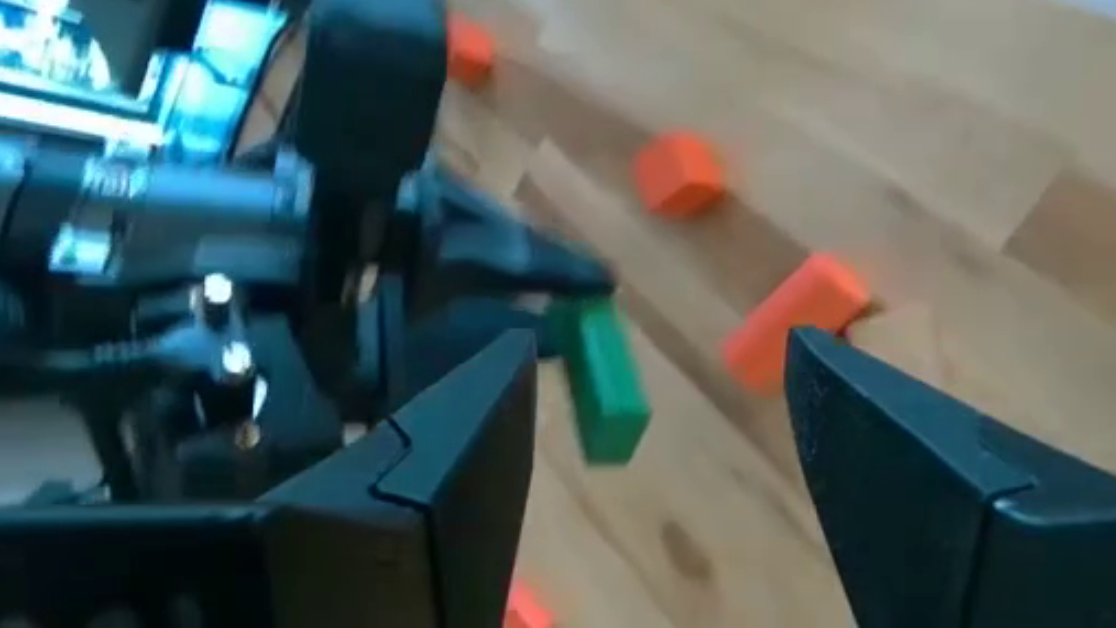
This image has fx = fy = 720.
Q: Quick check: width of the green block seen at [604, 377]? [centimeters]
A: Approximately 2.0 centimeters.
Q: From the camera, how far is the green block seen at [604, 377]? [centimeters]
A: Estimated at 19.9 centimeters.
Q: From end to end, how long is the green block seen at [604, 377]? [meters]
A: Best guess, 0.049 meters.
